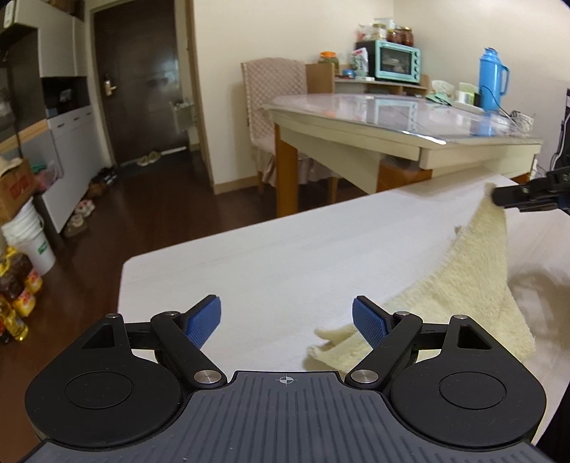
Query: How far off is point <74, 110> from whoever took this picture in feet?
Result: About 5.7 feet.
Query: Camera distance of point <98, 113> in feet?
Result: About 7.5 feet.
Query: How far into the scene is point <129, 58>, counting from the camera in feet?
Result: About 7.1 feet.
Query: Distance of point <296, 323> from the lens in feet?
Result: About 0.7 feet.
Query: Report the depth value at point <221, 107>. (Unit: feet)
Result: About 5.2 feet.
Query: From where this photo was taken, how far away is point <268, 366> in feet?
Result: About 0.6 feet.
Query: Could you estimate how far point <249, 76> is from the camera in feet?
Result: About 4.7 feet.
